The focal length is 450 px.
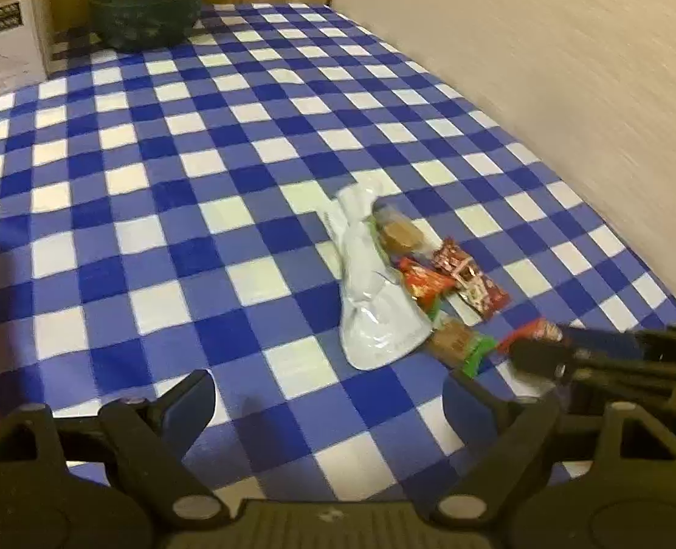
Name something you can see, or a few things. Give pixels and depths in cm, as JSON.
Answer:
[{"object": "brown biscuit pack", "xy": [400, 236], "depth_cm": 26.8}, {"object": "wall", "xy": [585, 65], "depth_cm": 31.4}, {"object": "brown-green candy", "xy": [458, 348], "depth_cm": 22.1}, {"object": "blue checked tablecloth", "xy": [148, 224], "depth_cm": 25.1}]

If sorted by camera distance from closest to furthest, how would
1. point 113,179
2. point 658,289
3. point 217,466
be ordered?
point 217,466
point 113,179
point 658,289

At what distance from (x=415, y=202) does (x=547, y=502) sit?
26.5 cm

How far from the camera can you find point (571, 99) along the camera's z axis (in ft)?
1.113

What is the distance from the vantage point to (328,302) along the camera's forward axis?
0.239 metres

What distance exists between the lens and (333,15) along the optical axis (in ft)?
1.786

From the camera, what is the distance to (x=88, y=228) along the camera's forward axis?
9.47 inches

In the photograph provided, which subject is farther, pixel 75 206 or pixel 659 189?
pixel 659 189

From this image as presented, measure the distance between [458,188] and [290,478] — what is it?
0.241m

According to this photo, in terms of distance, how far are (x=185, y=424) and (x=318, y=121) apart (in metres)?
0.293

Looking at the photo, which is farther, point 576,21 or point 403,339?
point 576,21

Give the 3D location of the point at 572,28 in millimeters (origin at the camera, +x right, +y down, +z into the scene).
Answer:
(203, -210, 310)

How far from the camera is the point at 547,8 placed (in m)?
0.322

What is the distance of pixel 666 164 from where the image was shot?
280mm

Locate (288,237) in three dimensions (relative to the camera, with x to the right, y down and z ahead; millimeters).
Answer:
(-29, -22, 265)

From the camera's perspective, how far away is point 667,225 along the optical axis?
0.962 feet

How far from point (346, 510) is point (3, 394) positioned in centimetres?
19.2

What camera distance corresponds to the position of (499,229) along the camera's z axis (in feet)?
1.006
